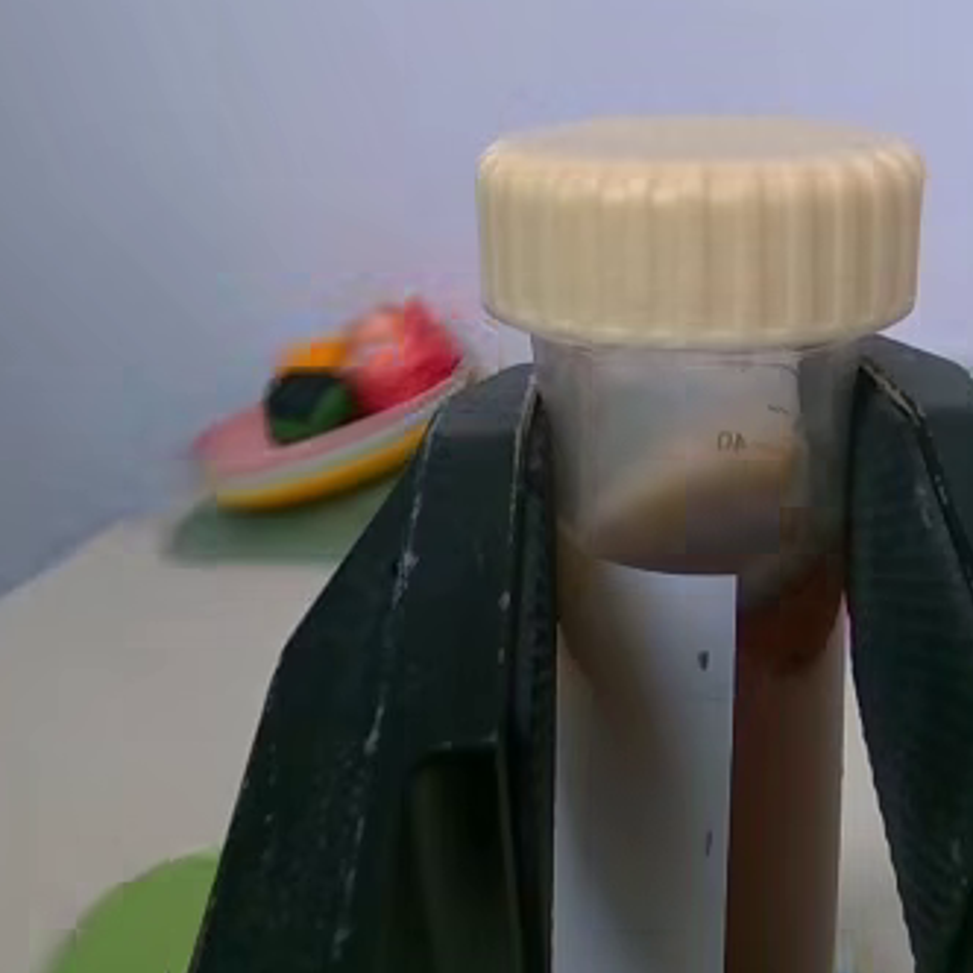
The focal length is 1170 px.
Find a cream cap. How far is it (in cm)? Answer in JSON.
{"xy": [655, 232], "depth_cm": 7.4}
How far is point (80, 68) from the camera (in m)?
0.86
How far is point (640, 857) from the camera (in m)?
0.09
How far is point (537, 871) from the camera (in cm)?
6.5
